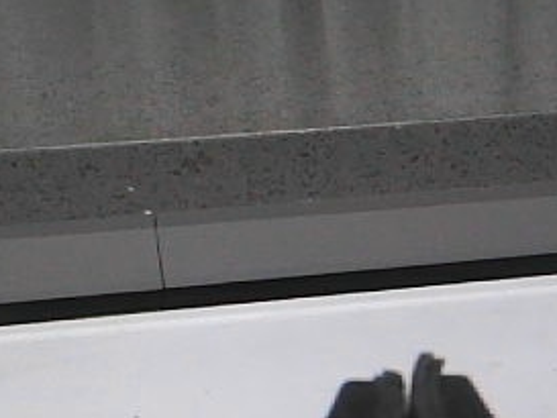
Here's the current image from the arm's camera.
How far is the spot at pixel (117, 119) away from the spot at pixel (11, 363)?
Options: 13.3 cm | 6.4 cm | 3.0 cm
13.3 cm

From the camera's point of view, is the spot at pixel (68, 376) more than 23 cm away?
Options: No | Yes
Yes

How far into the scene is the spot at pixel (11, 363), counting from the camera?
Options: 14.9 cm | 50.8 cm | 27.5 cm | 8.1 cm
50.8 cm

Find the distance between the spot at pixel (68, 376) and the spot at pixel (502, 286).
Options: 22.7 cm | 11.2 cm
22.7 cm

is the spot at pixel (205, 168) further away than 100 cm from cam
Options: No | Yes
No

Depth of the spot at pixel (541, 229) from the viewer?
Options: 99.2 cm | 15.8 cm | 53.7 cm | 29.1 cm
53.7 cm

